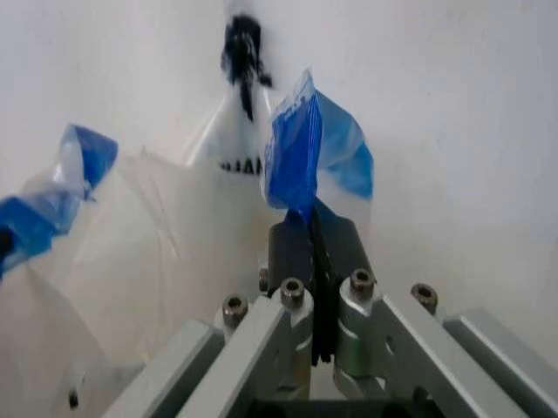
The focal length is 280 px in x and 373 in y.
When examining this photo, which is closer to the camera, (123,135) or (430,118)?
(430,118)

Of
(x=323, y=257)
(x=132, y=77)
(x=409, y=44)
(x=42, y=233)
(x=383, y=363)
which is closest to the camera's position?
(x=383, y=363)

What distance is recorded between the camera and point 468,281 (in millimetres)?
412

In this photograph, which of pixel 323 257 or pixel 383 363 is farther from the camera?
pixel 323 257

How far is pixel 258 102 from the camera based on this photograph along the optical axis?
0.37 m

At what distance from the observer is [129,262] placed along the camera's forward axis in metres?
0.55

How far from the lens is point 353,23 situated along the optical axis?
0.35m

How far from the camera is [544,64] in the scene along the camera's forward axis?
321mm

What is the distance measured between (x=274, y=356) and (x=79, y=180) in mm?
184

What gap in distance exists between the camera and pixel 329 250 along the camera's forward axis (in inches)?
3.92

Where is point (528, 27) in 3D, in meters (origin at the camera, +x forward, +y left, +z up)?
(0.315, -0.283, 0.156)

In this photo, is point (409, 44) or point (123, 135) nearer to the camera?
point (409, 44)

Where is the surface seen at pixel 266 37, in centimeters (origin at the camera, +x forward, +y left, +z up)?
(37.8, 1.4, 17.6)

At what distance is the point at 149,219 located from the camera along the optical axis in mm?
510

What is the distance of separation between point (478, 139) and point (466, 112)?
0.103ft

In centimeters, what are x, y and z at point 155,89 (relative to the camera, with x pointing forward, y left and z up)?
(43.4, 18.7, 14.2)

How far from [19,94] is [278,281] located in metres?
0.63

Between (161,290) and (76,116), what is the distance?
27.6 cm

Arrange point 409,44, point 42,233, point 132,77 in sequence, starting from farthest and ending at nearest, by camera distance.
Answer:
point 132,77, point 409,44, point 42,233

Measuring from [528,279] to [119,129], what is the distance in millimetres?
643

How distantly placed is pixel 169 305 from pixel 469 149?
0.54 metres

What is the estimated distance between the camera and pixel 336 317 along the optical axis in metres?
0.09

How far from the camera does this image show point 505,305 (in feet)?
1.34
